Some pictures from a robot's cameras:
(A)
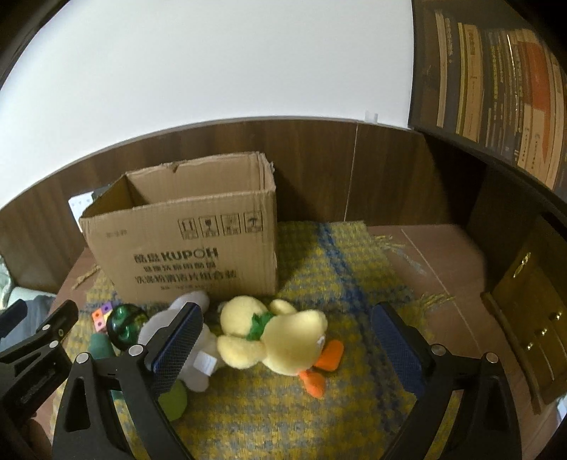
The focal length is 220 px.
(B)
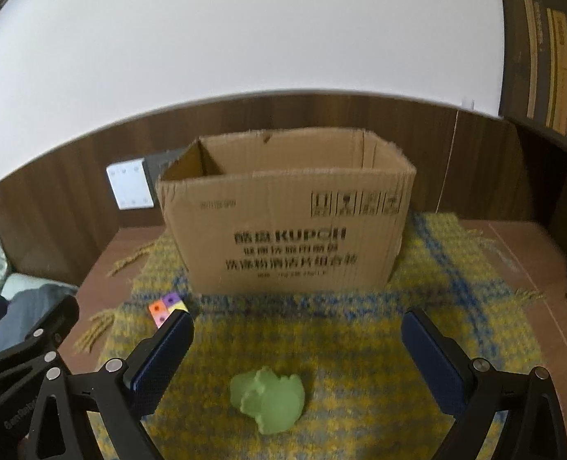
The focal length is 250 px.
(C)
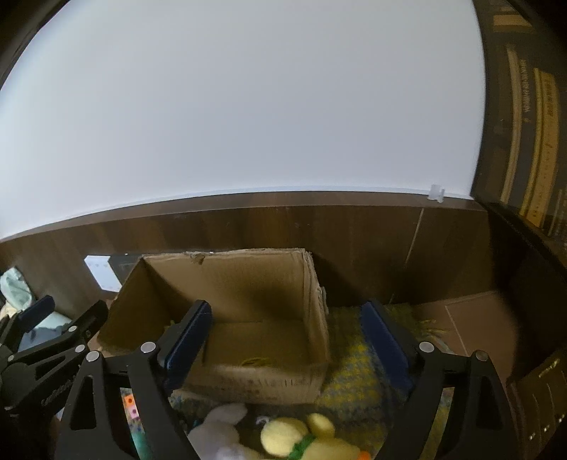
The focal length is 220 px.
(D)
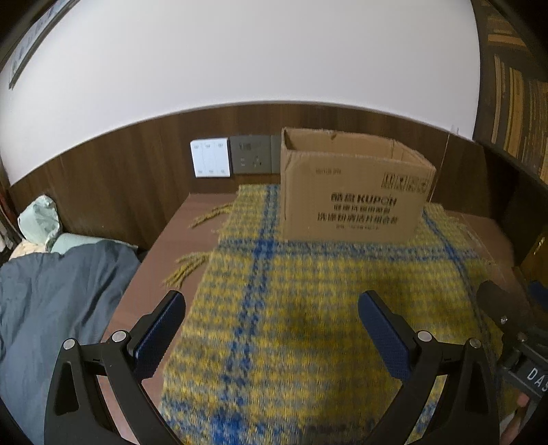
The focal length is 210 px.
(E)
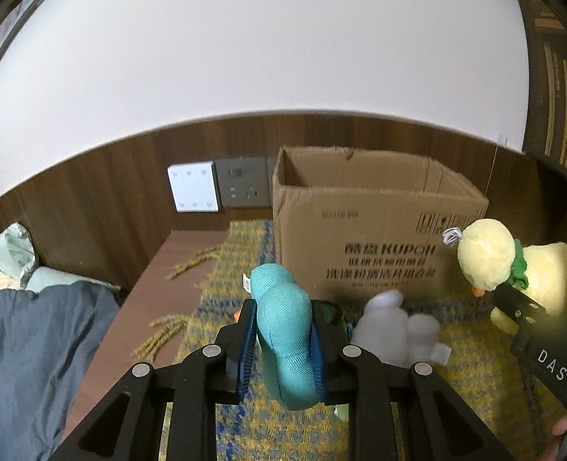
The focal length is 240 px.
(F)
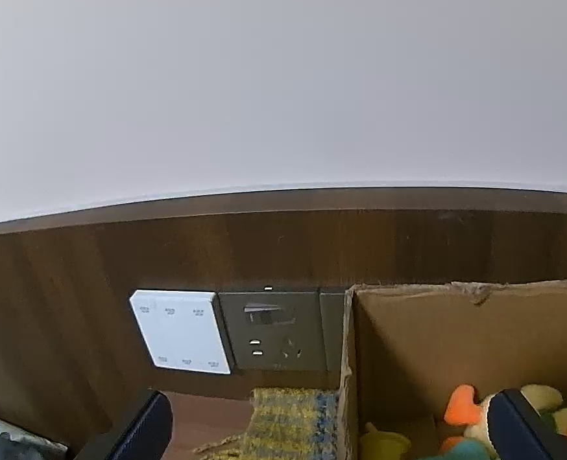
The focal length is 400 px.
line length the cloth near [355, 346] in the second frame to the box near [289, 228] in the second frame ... 13.4 cm
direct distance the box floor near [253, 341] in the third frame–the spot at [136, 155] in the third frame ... 33.8 cm
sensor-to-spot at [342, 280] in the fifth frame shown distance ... 25.4 cm
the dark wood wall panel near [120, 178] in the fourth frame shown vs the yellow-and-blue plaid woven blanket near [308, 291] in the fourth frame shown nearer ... The yellow-and-blue plaid woven blanket
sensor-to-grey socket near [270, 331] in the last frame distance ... 33.5 cm
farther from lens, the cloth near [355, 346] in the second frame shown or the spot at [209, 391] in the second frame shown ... The cloth near [355, 346] in the second frame shown
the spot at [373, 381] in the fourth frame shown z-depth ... 16.6 cm
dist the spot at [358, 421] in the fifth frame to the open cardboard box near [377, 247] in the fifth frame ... 20.0 cm
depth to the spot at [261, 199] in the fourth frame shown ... 44.7 cm
